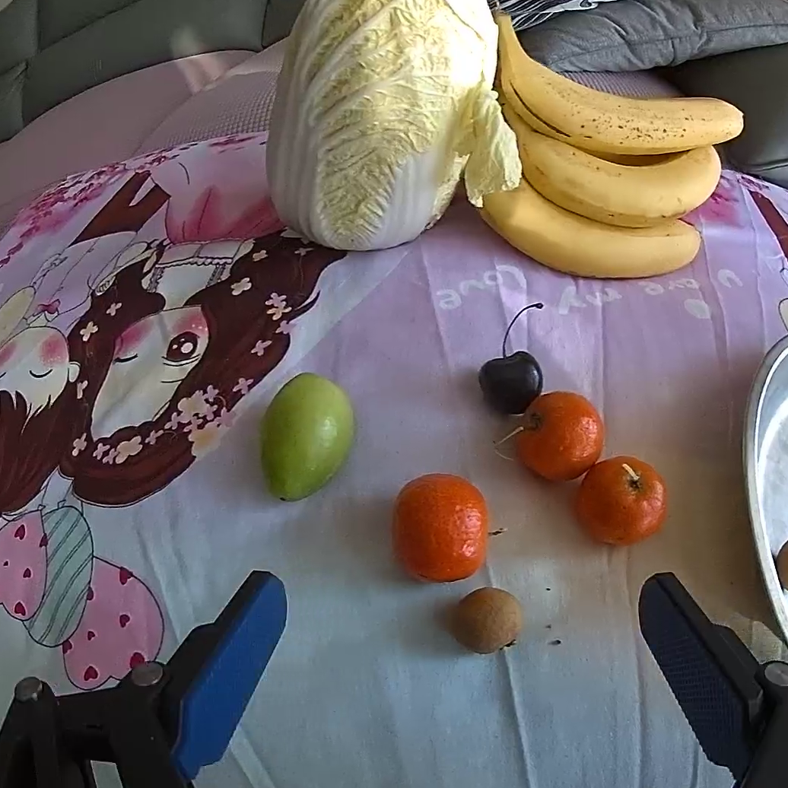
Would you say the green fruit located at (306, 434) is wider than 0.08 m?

no

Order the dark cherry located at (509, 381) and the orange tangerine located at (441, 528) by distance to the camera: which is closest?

orange tangerine

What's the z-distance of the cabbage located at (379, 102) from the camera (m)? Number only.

0.154

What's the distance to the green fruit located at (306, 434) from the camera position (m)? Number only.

0.173

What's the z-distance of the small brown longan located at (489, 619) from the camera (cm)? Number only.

15.3

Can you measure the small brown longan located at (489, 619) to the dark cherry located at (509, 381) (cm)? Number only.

9.9

